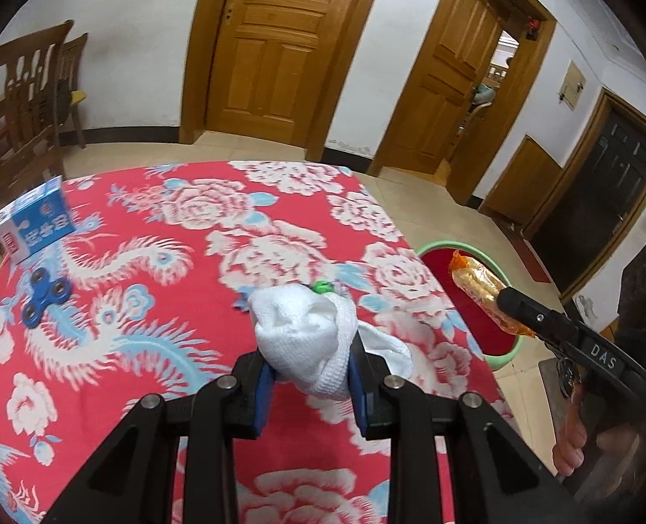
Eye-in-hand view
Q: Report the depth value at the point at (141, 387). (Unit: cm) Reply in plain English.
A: The camera sees the point at (141, 387) at a depth of 14.4 cm.
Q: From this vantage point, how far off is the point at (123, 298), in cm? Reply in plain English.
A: The distance between the lens and the point at (123, 298) is 18.4 cm.
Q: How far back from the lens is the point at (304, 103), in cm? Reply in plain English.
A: The range from the camera to the point at (304, 103) is 156.3 cm.
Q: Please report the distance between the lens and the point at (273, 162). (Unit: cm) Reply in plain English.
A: The distance from the camera to the point at (273, 162) is 41.0 cm.
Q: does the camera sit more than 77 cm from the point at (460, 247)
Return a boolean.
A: False
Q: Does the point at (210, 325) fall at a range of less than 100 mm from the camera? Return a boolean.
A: False
